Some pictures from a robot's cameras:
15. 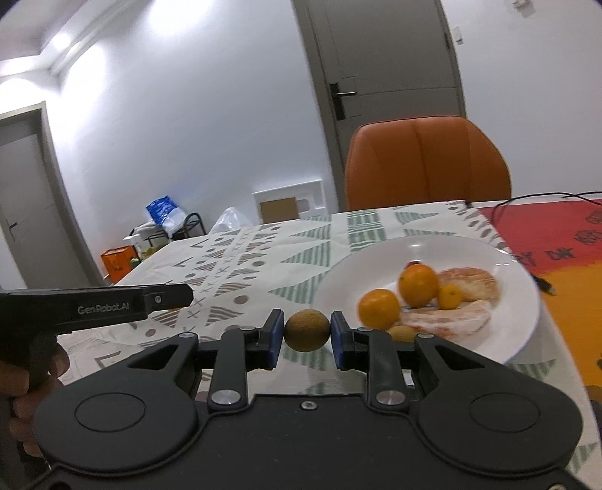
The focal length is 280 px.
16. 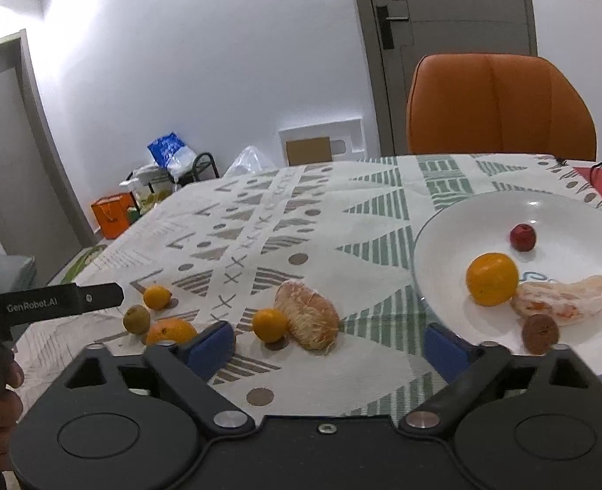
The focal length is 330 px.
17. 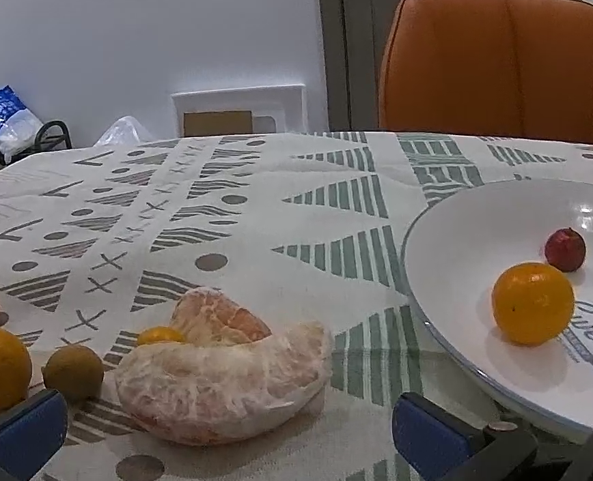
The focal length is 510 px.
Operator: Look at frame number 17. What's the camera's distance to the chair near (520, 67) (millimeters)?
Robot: 707 mm.
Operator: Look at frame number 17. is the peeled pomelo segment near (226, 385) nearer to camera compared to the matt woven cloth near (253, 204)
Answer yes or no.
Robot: Yes.
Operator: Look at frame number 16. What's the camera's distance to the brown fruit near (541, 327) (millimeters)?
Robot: 155 mm.
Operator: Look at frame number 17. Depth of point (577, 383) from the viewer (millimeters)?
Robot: 192 mm.
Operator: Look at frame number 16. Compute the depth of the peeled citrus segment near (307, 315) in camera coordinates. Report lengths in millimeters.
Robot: 232 mm.
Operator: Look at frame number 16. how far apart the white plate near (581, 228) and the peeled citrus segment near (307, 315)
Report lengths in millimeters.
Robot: 252 mm.
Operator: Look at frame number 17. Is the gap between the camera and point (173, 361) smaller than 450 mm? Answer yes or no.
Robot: Yes.
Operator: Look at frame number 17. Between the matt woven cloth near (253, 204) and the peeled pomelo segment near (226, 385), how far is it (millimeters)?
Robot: 198 mm.
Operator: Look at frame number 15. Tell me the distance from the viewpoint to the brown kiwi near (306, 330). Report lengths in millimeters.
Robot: 123 mm.
